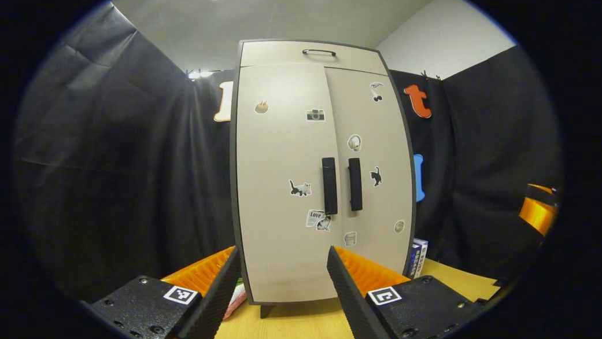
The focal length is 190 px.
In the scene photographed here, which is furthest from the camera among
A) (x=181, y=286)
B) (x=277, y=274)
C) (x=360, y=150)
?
(x=360, y=150)

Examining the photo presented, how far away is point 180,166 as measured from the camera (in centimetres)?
74.9

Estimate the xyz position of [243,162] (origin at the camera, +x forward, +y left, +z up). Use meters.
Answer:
(0.386, 0.125, 0.016)

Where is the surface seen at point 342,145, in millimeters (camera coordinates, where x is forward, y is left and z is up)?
(447, -102, 67)

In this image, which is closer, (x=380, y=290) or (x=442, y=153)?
(x=380, y=290)

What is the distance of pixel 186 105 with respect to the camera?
838 mm

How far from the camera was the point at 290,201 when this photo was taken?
1.264 feet

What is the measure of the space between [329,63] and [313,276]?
68.8cm

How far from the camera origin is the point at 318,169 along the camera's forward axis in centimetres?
40.0

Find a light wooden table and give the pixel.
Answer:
[286, 333]

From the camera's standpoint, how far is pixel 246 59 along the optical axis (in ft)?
1.497

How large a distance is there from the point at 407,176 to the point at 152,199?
0.873m

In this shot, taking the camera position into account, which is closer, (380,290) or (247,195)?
(380,290)

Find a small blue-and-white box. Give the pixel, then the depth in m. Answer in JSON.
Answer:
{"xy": [416, 257], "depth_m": 0.457}

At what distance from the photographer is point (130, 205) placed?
393mm

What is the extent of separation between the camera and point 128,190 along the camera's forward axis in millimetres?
393

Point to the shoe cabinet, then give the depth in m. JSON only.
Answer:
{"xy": [321, 177], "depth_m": 0.398}

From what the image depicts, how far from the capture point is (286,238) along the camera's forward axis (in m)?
0.377

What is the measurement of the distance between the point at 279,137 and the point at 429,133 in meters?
1.031

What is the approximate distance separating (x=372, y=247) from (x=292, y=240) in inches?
9.00
